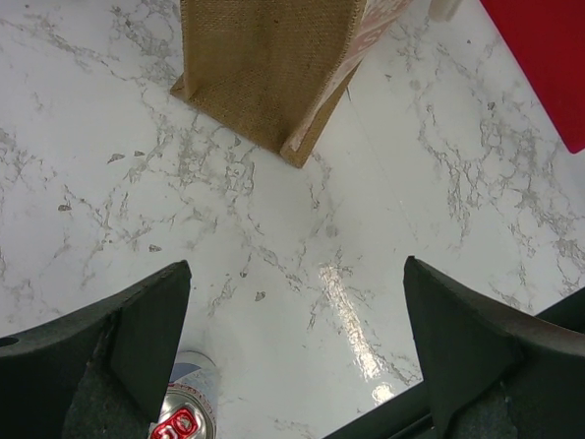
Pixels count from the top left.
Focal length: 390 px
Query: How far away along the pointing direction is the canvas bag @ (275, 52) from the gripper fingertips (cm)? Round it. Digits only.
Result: 21
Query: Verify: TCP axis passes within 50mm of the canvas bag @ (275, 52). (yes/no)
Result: Yes.
